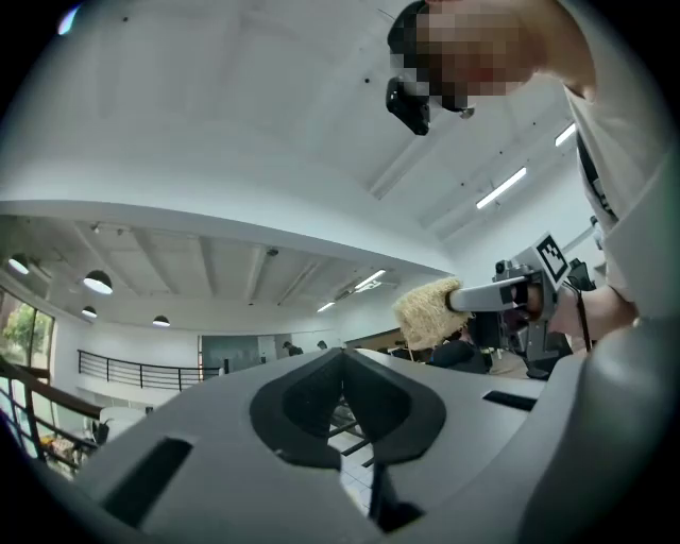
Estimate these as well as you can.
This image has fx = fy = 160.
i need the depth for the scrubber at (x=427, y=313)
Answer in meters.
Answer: 0.16
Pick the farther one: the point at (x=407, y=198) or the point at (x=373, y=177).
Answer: point at (x=407, y=198)
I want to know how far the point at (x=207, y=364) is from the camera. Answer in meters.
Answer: 4.36
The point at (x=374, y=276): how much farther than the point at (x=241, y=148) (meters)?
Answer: 3.08
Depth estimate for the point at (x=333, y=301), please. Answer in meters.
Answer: 5.97
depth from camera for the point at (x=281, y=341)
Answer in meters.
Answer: 6.13
